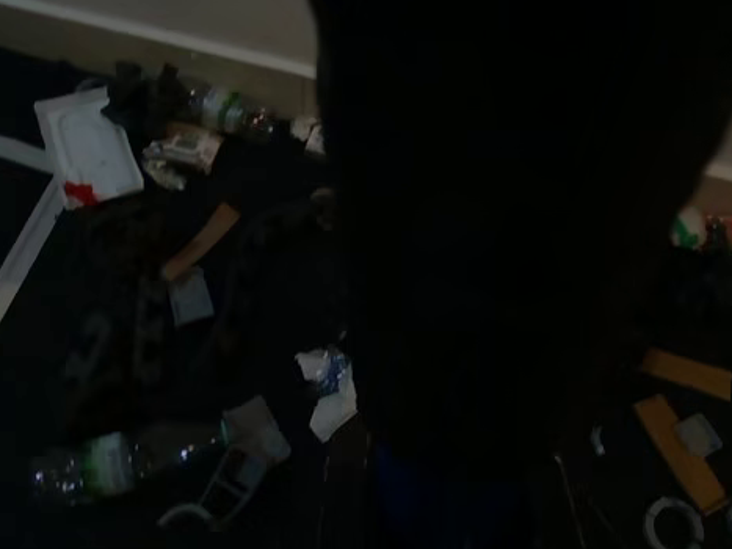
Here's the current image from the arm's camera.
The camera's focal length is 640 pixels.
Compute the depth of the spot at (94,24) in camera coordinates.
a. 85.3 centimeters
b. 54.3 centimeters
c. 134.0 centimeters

a

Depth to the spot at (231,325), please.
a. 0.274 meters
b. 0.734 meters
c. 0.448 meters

b

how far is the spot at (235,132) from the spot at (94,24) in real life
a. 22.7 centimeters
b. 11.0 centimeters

a

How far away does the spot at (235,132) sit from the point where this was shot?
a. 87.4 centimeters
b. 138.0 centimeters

a

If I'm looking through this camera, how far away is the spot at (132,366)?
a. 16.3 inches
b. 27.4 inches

b

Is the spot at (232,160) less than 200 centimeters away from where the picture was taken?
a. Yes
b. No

a

